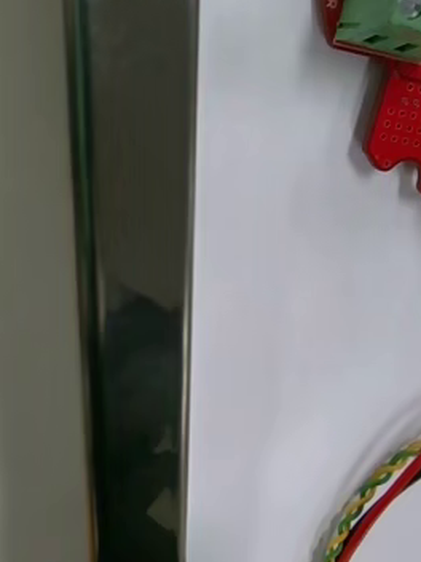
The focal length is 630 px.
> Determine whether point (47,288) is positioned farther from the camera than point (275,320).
no
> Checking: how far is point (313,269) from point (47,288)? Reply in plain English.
About 5.4 centimetres, straight-line.
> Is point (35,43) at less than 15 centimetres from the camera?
yes
